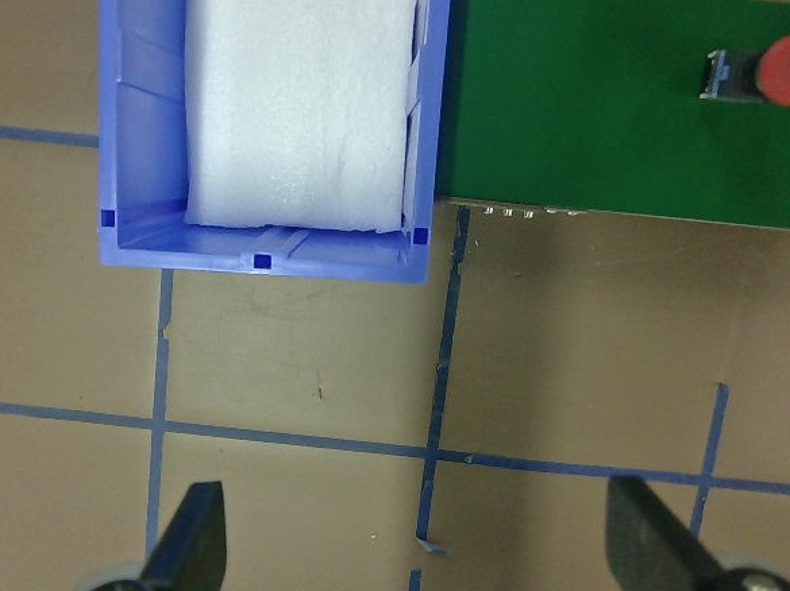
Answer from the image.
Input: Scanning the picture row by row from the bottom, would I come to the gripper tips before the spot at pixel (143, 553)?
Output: no
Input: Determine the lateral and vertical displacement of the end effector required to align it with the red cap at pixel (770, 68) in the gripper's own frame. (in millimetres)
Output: right: 237; up: 155
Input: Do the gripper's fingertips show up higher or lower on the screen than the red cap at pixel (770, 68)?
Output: lower
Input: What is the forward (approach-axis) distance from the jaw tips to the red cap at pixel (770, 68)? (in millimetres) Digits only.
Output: 244
